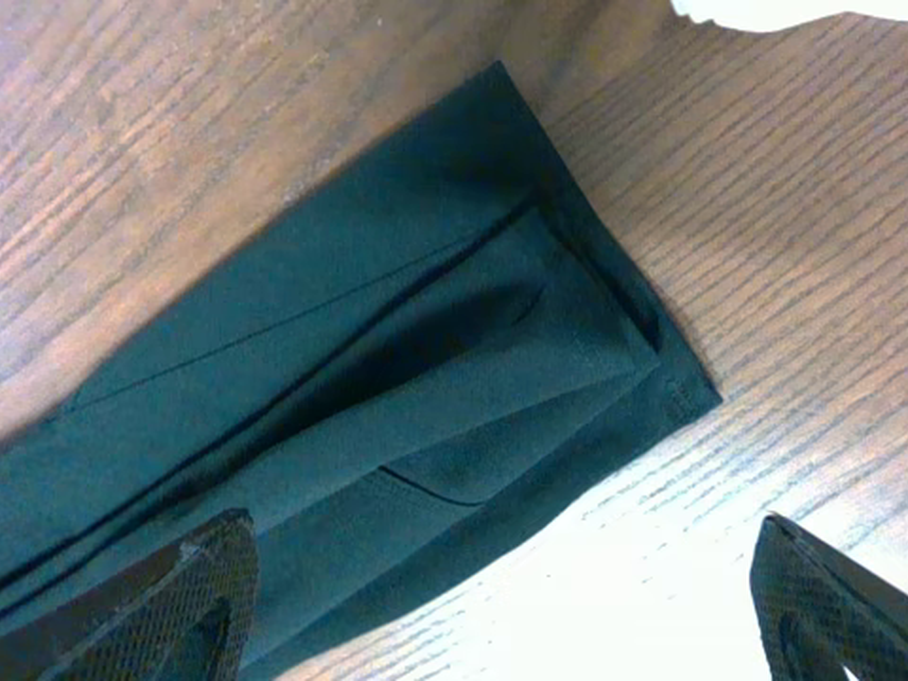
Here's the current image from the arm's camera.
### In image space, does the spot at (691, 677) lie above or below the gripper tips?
below

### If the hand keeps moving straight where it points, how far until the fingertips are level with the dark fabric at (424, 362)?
roughly 11.3 centimeters

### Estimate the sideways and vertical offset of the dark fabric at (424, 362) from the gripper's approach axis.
2.8 centimeters left, 2.2 centimeters down

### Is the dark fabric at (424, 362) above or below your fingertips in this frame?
above

